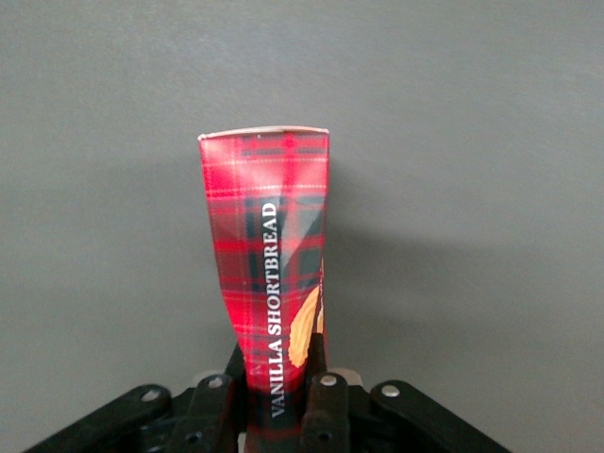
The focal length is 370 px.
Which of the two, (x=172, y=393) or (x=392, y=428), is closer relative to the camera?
(x=392, y=428)

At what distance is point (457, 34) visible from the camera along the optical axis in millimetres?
214

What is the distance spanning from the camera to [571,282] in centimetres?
25.0

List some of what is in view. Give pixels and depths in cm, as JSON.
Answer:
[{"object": "vanilla shortbread box", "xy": [272, 256], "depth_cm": 11.7}]

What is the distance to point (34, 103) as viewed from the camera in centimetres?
21.8

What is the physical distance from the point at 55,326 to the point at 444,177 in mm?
281

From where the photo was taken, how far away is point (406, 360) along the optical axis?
26.1cm

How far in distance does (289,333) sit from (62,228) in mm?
192

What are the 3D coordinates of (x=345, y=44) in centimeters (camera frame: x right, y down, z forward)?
(2.4, -11.0, 21.4)

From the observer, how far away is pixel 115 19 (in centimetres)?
20.9

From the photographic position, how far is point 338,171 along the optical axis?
0.23 m

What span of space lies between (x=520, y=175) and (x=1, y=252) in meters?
0.34

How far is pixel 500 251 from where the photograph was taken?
9.60 inches

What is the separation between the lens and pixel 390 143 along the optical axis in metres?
0.23

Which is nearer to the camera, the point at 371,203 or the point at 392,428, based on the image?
the point at 392,428

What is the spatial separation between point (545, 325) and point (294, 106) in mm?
229

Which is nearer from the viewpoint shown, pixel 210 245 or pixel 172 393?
pixel 210 245

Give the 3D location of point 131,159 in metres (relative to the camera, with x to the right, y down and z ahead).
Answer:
(-0.108, -0.045, 0.227)
